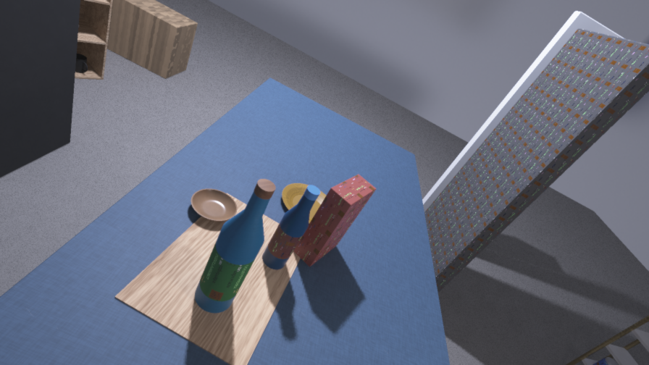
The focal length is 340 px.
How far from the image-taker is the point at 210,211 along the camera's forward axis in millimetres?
853

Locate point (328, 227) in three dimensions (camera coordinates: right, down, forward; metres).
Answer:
(0.009, 0.104, 0.802)

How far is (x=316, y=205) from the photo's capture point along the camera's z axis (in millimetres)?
1082

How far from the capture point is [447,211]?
1930 millimetres

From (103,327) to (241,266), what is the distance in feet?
0.781

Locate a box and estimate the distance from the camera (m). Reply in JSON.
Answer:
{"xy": [334, 218], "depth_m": 0.787}

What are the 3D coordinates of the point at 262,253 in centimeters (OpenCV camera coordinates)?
(-15.0, 17.1, 83.2)

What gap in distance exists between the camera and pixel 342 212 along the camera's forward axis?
0.770 m

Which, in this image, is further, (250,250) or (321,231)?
(321,231)

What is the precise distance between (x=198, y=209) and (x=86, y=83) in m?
1.837

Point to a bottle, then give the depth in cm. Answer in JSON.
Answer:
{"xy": [290, 230], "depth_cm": 74.1}

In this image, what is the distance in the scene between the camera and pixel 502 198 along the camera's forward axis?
151.8 cm

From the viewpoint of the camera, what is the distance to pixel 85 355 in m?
0.521

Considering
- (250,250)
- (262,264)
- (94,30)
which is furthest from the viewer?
(94,30)

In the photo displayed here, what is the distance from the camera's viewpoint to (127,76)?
93.46 inches

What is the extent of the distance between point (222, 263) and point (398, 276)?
0.584 metres

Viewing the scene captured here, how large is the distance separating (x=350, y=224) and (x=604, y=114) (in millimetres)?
1043

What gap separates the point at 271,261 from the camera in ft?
2.614

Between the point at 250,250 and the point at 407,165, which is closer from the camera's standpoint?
the point at 250,250

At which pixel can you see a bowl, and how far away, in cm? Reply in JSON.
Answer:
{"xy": [214, 204], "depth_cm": 87.8}
